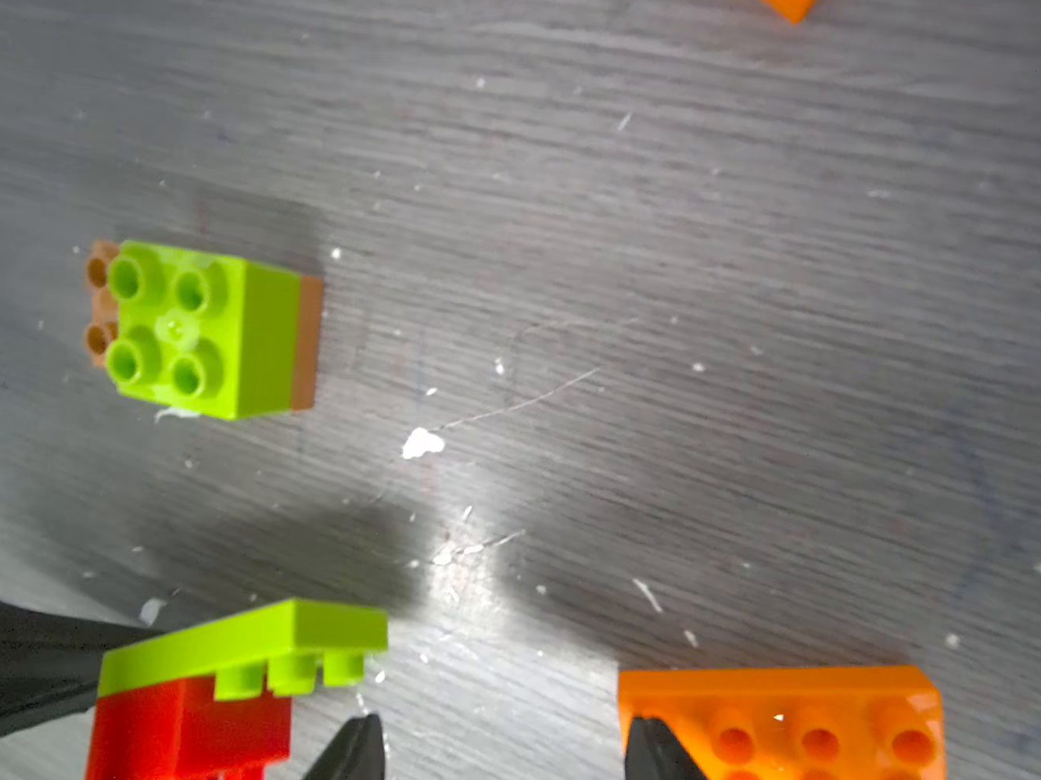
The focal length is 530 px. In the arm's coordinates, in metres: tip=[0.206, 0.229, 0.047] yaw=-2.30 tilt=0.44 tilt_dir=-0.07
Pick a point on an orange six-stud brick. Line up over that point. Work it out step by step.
Orange six-stud brick: at (823, 751)
Where the gripper would land: (565, 645)
Gap right in the image ≈ 0.055 m
Gap up in the image ≈ -0.009 m
Image right, in the arm's axes = (cos(yaw), sin(yaw)) = (cos(-2.30), sin(-2.30)) = (-0.666, -0.746)
Image up, in the arm's axes = (-sin(yaw), cos(yaw)) = (0.746, -0.666)
Move = gap right * image right + gap up * image up = 0.055 * (-0.666, -0.746) + (-0.009) * (0.746, -0.666) = (-0.043, -0.035) m
New position = tip + move = (0.206, 0.229) + (-0.043, -0.035) = (0.163, 0.194) m
Length of the move = sqrt((-0.043)^2 + (-0.035)^2) = 0.055 m
Lined up already (within 0.02 m)? 0.055 >= 0.02, so no
